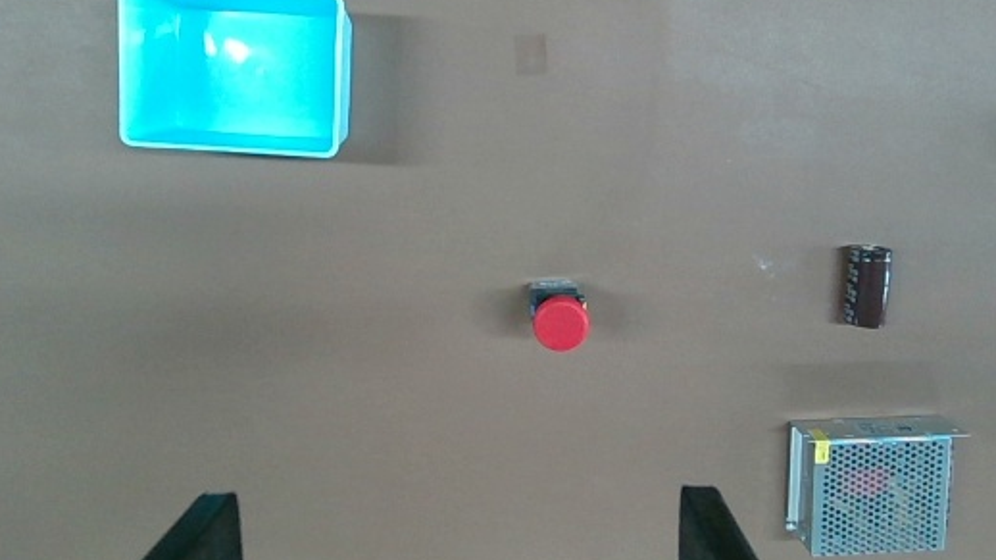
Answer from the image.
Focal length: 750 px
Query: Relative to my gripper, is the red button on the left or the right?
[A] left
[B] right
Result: B
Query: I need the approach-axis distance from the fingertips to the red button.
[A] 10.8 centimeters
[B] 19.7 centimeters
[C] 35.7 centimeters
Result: C
